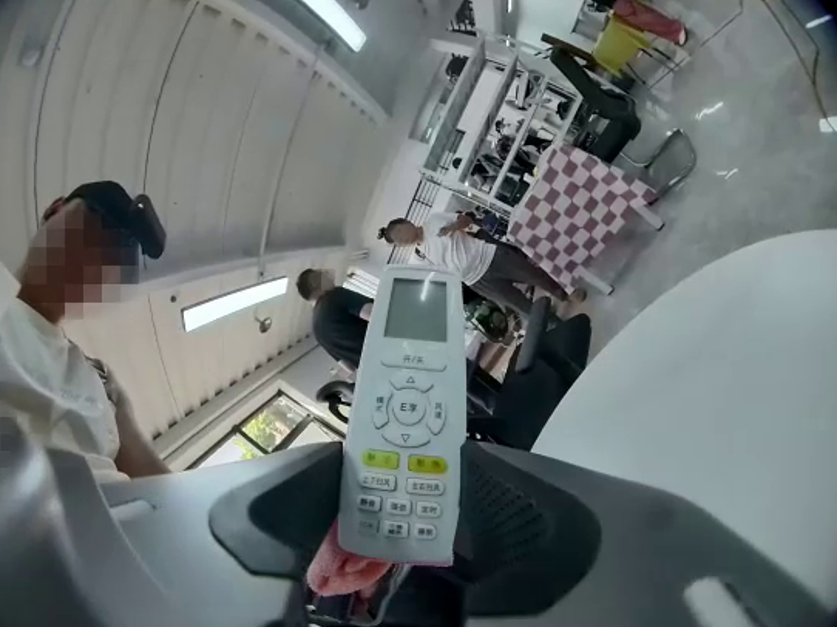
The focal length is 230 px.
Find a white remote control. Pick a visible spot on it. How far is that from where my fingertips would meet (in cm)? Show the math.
Where the fingertips would meet: at (389, 439), depth: about 10.7 cm
White remote control: at (405, 411), depth: about 9.3 cm
Ahead = object depth - fingertip depth = 9.3 - 10.7 = -1.4 cm
Right of the fingertips: about 0.7 cm
Down from the fingertips: about -1.9 cm
Distance = sqrt(ahead^2 + right^2 + down^2) = sqrt((-1.4)^2 + 0.7^2 + (-1.9)^2) = 2.5 cm
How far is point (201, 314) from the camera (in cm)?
148.9
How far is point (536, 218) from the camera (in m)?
1.111
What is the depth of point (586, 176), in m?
0.865
